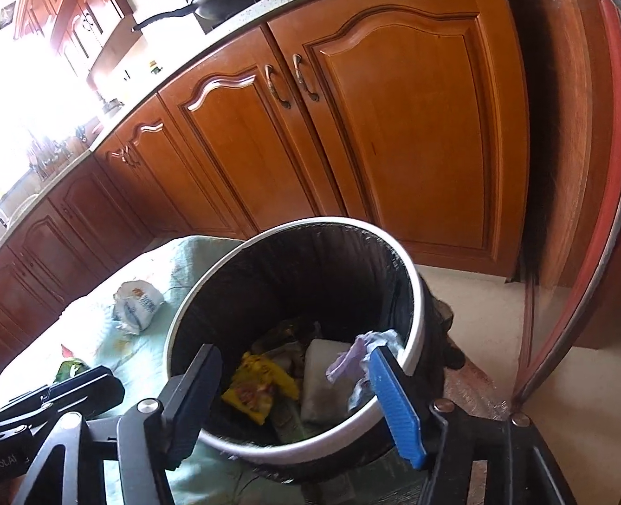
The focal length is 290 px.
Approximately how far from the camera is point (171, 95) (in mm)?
657

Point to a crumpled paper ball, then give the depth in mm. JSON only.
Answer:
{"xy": [354, 358], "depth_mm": 218}

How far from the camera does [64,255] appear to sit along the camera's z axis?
3.639ft

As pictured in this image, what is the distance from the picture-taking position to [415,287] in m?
0.161

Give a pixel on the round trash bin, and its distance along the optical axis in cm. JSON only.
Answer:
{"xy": [414, 310], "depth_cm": 15.4}

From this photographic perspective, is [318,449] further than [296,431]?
No

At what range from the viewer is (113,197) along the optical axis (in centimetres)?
130.5

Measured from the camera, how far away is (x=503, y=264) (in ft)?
1.912

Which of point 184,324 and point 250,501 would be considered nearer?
point 250,501

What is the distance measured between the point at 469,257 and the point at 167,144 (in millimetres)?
980

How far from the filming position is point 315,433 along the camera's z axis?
0.674 feet

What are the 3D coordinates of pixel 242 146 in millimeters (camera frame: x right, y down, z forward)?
(-176, -287, 713)

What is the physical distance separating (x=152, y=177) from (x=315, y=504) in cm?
122.8

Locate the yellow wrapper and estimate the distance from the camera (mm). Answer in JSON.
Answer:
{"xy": [256, 386], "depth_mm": 219}

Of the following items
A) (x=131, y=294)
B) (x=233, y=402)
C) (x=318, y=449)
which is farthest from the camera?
(x=131, y=294)

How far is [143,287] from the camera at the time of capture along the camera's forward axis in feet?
0.855

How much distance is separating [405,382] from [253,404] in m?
0.166

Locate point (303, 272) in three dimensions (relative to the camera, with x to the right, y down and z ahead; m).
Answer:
(-0.007, 0.020, 0.281)

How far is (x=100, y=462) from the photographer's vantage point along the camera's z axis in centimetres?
5.0

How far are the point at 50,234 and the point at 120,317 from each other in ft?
4.595
